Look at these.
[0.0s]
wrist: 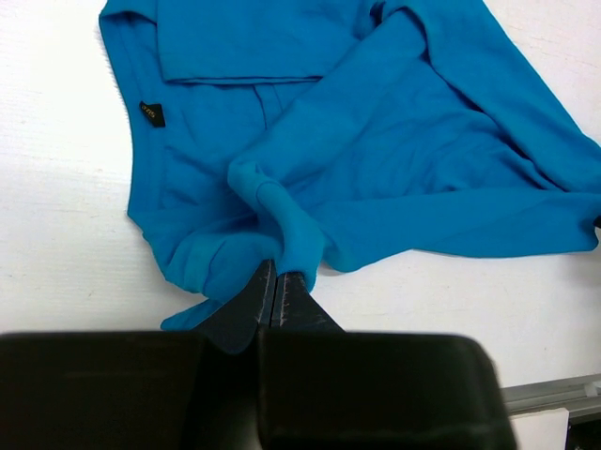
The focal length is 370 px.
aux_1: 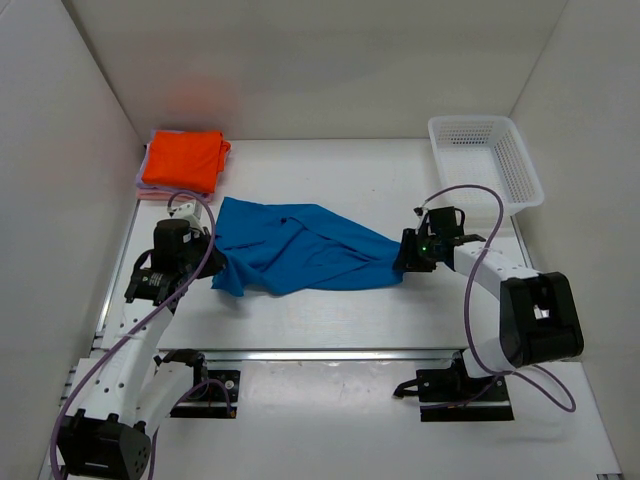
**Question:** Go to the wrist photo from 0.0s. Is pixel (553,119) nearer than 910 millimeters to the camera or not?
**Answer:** Yes.

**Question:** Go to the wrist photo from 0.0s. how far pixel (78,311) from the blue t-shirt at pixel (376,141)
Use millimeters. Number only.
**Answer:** 271

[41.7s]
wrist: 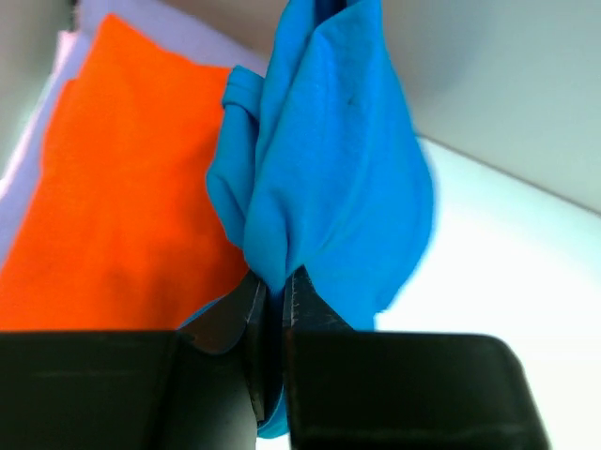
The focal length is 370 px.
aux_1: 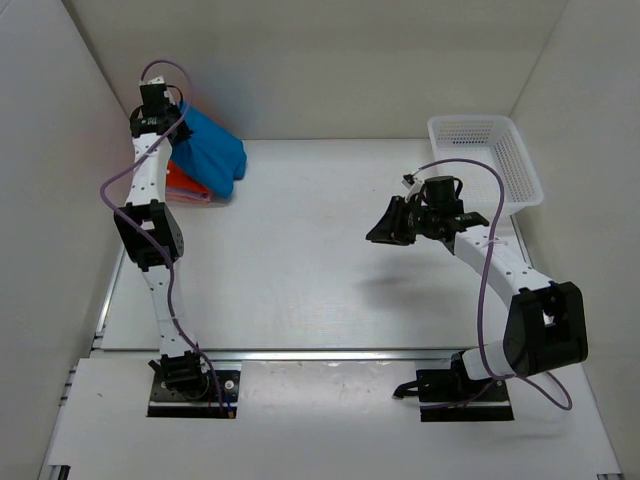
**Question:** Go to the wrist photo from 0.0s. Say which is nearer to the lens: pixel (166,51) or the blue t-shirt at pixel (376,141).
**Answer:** pixel (166,51)

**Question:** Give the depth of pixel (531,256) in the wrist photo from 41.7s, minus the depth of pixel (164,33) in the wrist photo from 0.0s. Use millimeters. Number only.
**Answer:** 126

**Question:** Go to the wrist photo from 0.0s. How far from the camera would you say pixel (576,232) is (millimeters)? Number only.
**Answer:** 415

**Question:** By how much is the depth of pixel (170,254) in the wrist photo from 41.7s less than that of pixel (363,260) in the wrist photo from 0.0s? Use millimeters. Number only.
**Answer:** 98

